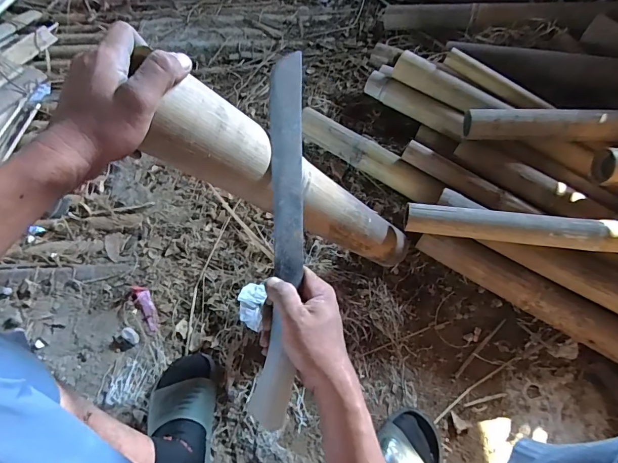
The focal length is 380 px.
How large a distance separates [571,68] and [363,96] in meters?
0.50

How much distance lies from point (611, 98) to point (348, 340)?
0.88 m

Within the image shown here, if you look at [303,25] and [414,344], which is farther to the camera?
[303,25]

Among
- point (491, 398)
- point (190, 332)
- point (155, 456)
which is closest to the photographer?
point (155, 456)

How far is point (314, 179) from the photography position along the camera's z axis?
49.6 cm

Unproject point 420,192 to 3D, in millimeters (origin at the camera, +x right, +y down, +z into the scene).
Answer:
(250, -87, 860)

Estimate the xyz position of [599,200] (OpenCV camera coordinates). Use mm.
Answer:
(586, -63, 773)

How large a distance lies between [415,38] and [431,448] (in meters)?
1.14

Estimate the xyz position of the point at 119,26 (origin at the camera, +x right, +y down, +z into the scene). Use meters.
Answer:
(-0.161, -0.174, 0.324)

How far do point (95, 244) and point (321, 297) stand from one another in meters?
0.71

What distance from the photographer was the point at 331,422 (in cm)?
36.5

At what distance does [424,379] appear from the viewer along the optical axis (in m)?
0.71

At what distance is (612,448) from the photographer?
36.1 centimetres

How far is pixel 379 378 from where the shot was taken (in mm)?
708

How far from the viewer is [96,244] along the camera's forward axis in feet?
2.91

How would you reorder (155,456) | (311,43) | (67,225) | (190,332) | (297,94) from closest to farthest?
(297,94) → (155,456) → (190,332) → (67,225) → (311,43)

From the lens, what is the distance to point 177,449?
57.3 cm

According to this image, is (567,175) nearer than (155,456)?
No

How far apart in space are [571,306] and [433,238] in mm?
273

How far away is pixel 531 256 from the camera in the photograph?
2.410 ft

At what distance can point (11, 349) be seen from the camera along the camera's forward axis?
1.246 feet

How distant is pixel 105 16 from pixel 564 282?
1511 millimetres

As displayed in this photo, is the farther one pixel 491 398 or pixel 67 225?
pixel 67 225
